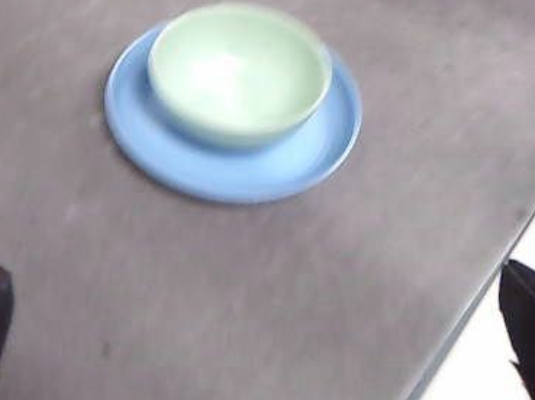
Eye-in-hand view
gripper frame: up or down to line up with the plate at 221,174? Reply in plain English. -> To aim directly at the plate at 221,174, the end effector must shift, in its own frame, down.
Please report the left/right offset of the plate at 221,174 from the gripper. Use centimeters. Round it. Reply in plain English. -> Centering the tool tip on the plate at 221,174 calls for a sideways translation of 3cm to the left.
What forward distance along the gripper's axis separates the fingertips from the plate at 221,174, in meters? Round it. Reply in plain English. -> The forward distance from the fingertips along the gripper's pointing direction to the plate at 221,174 is 0.34m.
